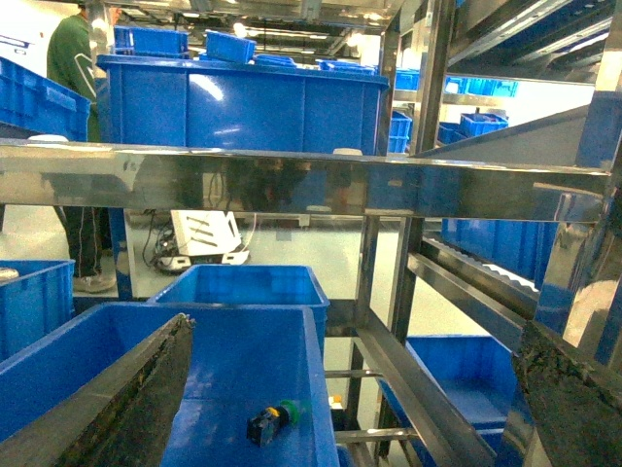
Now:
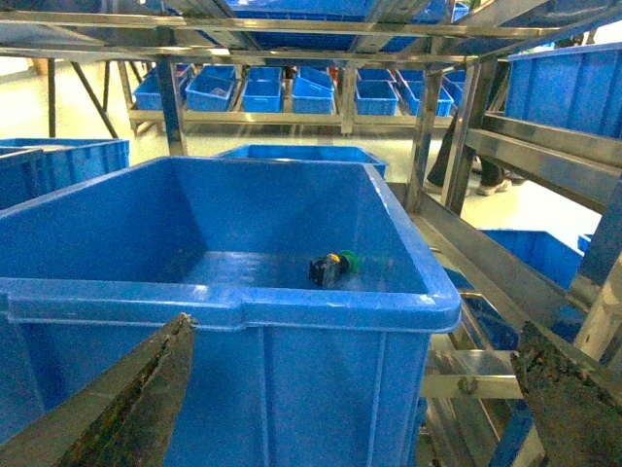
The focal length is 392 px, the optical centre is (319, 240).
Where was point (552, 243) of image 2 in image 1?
[498, 350]
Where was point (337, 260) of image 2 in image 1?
[276, 414]
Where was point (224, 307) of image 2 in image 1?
out of view
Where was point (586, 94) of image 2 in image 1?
[504, 232]
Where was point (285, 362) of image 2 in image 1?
out of view
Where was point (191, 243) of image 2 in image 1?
hidden
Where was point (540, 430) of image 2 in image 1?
on the gripper
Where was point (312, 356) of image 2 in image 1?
out of view
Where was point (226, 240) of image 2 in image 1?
hidden
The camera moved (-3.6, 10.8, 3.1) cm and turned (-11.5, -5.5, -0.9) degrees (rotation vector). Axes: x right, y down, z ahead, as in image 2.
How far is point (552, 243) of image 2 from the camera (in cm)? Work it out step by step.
Same point in image 1: (498, 350)
Lens distortion: small
Corrected for the turn = (498, 350) rotated by (11.5, 5.5, 0.9) degrees = (537, 275)
Shift in y = 275 - 243 = 32 px
Pixels from centre = 275 - 240 = 35 px
Depth = (focal length * move down - pixels from centre * move ahead) / shift = (392 * 10.8 - 35 * 3.1) / 32 = (4233.6 - 108.5) / 32 = 4125.1 / 32 = 128.9 cm
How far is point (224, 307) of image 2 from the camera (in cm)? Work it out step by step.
Same point in image 1: out of view, so can't triangulate
Depth ≈ 19.6 cm
